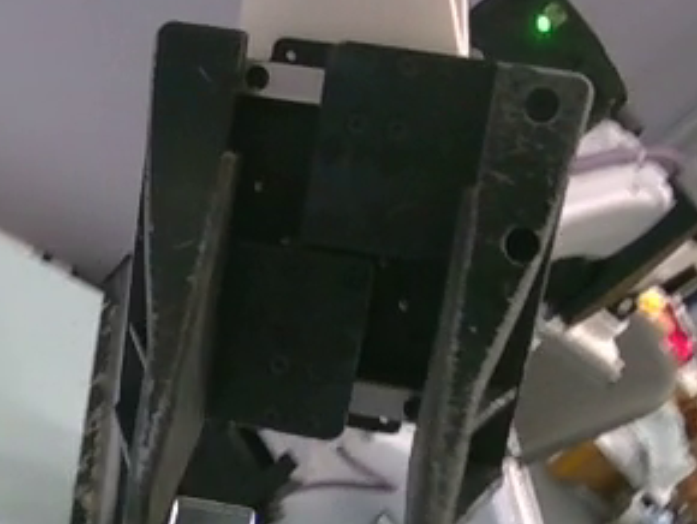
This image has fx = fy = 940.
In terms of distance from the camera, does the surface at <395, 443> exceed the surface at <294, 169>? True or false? true
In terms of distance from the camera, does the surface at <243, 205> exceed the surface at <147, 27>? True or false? false
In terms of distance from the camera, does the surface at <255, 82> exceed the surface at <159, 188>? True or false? true
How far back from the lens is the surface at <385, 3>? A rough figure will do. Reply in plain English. Around 25 cm.
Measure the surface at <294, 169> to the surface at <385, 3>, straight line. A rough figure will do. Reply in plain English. About 5 cm apart.
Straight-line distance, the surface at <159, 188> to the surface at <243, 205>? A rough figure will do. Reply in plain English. Just about 4 cm.
